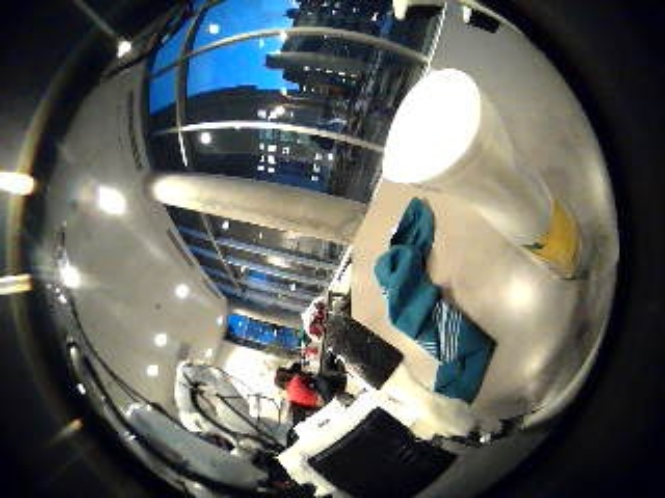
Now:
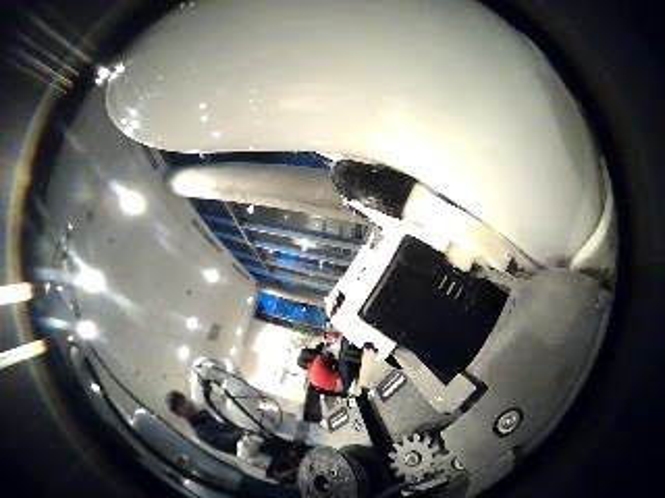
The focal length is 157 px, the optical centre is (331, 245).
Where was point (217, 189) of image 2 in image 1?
[197, 199]
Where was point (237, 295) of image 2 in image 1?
[208, 314]
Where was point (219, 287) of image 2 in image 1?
[189, 304]
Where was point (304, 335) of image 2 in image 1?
[277, 357]
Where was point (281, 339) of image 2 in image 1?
[253, 361]
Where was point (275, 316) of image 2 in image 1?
[246, 338]
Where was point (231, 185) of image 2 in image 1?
[213, 196]
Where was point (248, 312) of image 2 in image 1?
[218, 333]
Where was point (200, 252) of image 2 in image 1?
[173, 264]
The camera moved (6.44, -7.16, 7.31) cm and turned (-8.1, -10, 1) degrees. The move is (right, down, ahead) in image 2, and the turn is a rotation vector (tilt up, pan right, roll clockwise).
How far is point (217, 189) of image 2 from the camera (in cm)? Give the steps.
Same point in image 1: (197, 199)
Lens distortion: too large to triangulate
Depth by eye ≈ 183.5 cm
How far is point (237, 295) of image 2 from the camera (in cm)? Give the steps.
Same point in image 1: (208, 314)
Lens distortion: too large to triangulate
Depth by eye ≈ 503.5 cm
